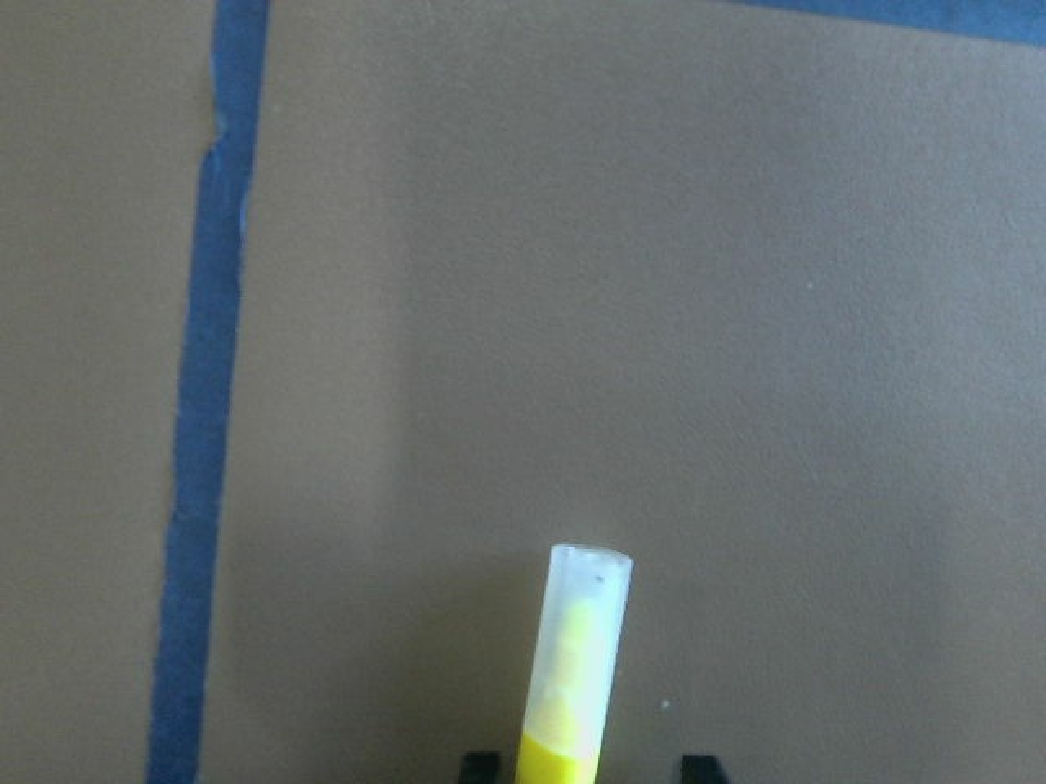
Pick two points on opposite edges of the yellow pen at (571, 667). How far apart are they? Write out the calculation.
Physical size ~ 1.5 cm
Edge pixels: (535, 661), (612, 674)
Size in the image = sqrt((612 - 535)**2 + (674 - 661)**2) = 78 px
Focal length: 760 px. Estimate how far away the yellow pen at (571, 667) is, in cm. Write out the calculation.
Distance = focal length * physical size / size in the image = 760 * 1.5 / 78 = 14.6 cm
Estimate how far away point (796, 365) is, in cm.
15.4
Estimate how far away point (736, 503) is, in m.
0.154
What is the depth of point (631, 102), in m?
0.149
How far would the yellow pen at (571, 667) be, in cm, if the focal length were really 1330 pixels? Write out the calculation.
Distance = focal length * physical size / size in the image = 1330 * 1.5 / 78 = 25.6 cm
